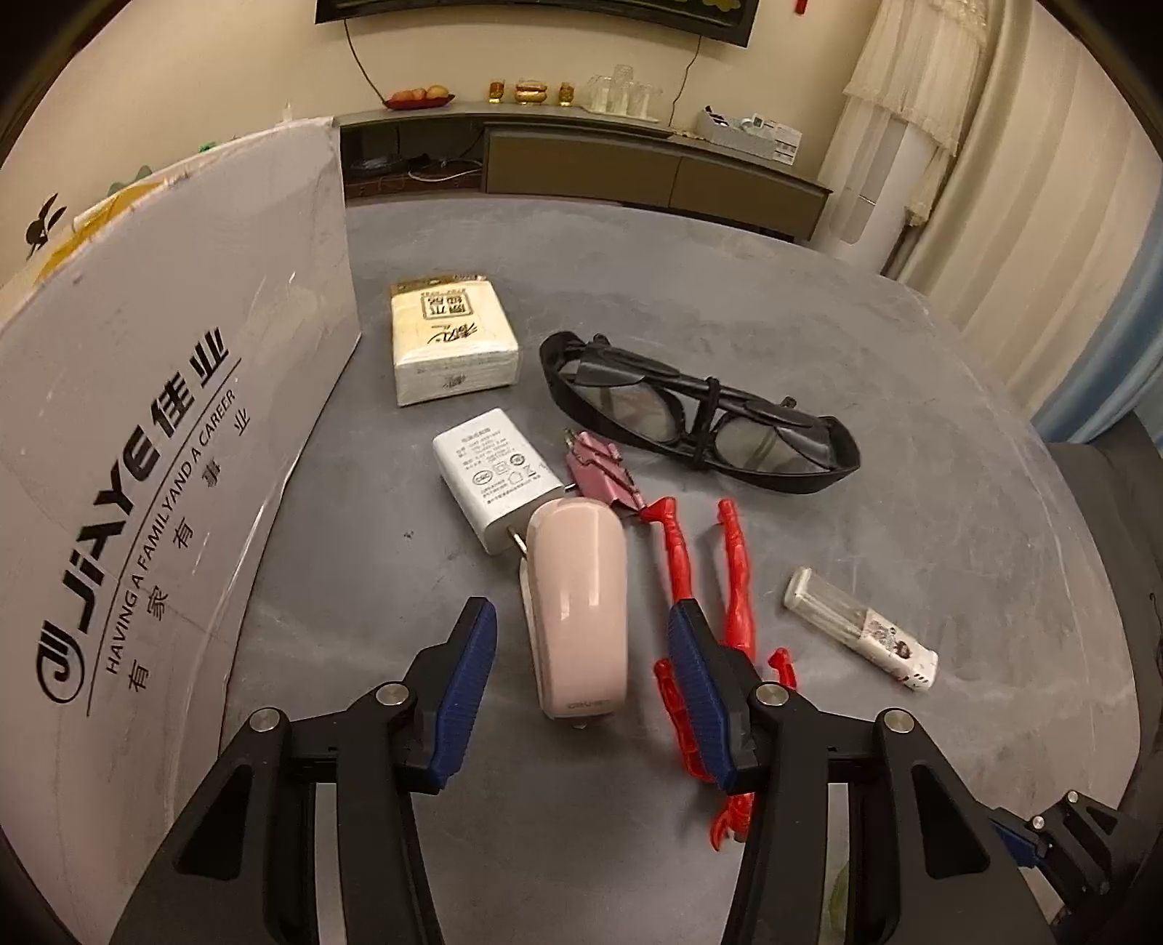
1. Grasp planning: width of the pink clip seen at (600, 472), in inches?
about 0.8 inches
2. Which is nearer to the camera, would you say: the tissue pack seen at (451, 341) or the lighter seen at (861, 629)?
the lighter
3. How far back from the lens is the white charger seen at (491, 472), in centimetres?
about 14.4 centimetres
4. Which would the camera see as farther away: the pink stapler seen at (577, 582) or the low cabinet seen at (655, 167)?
the low cabinet
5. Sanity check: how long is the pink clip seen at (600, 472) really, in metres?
about 0.033 metres
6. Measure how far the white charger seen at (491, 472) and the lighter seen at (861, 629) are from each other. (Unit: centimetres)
about 14.9 centimetres
